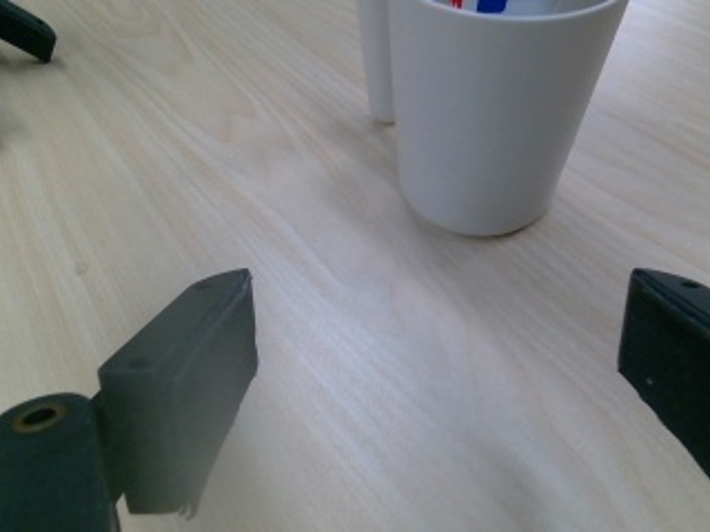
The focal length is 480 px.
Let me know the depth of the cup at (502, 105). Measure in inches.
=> 5.7 in
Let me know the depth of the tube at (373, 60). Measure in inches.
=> 8.7 in
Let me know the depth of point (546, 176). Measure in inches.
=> 7.0 in
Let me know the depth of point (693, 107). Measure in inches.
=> 9.6 in
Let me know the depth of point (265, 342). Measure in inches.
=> 7.2 in
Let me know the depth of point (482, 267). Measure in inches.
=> 7.6 in
